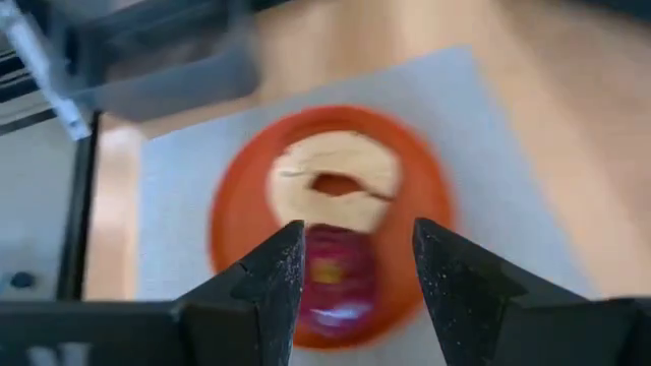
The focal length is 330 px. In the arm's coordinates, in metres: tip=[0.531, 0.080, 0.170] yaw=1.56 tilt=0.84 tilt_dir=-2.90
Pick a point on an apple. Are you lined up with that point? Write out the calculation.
Apple: at (338, 277)
Where the gripper would land, going straight down: (394, 293)
Offset right in the picture ≈ -0.027 m
Offset up in the picture ≈ 0.003 m
Picture right, in the arm's axes = (cos(yaw), sin(yaw)) = (cos(1.56), sin(1.56)) = (0.011, 1.000)
Picture up, in the arm's axes = (-sin(yaw), cos(yaw)) = (-1.000, 0.011)
Move = offset right * picture right + offset up * picture up = -0.027 * (0.011, 1.000) + 0.003 * (-1.000, 0.011) = (-0.003, -0.027) m
New position = tip + move = (0.531, 0.080) + (-0.003, -0.027) = (0.528, 0.053) m
Distance to move = sqrt((-0.003)^2 + (-0.027)^2) = 0.027 m
Lined up (within 0.02 m)? 0.027 >= 0.02, so no
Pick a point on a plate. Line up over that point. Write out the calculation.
Plate: at (235, 193)
Where the gripper would land, going straight down: (394, 293)
Offset right in the picture ≈ -0.133 m
Offset up in the picture ≈ 0.089 m
Picture right, in the arm's axes = (cos(yaw), sin(yaw)) = (cos(1.56), sin(1.56)) = (0.011, 1.000)
Picture up, in the arm's axes = (-sin(yaw), cos(yaw)) = (-1.000, 0.011)
Move = offset right * picture right + offset up * picture up = -0.133 * (0.011, 1.000) + 0.089 * (-1.000, 0.011) = (-0.090, -0.132) m
New position = tip + move = (0.531, 0.080) + (-0.090, -0.132) = (0.441, -0.052) m
Distance to move = sqrt((-0.090)^2 + (-0.132)^2) = 0.160 m
Already lined up (within 0.02 m)? 0.160 >= 0.02, so no
